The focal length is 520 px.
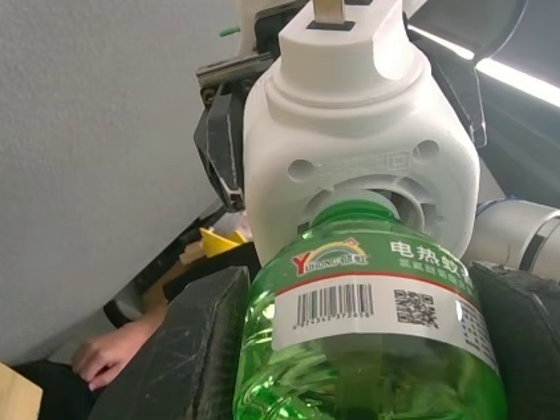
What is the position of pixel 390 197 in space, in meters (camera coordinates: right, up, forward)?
(0.024, 0.003, 0.116)

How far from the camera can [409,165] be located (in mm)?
104

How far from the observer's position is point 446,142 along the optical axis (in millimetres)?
103

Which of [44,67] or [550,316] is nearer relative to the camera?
[550,316]

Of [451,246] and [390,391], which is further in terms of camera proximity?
[451,246]

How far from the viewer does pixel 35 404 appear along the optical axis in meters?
0.432

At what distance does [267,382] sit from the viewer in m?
0.072

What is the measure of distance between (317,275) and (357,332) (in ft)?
0.042

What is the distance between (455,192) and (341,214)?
0.026 m

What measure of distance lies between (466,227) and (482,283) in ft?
0.116

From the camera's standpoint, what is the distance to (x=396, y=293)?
0.236 feet

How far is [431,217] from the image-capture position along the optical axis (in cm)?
11.7

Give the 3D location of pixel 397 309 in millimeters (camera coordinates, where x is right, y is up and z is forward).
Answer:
(16, -13, 70)

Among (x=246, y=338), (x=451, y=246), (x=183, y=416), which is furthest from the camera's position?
(x=451, y=246)

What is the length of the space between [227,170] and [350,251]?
0.186 ft

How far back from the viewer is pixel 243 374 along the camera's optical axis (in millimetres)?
76

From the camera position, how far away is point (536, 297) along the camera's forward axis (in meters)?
0.073

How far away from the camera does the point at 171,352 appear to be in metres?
0.069

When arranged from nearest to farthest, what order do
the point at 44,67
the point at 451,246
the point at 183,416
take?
1. the point at 183,416
2. the point at 451,246
3. the point at 44,67

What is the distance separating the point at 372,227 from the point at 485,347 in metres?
0.025

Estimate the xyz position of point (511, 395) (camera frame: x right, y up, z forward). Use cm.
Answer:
(3.5, -2.8, 7.5)

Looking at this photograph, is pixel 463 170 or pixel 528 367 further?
pixel 463 170

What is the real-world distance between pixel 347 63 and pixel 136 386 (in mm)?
64
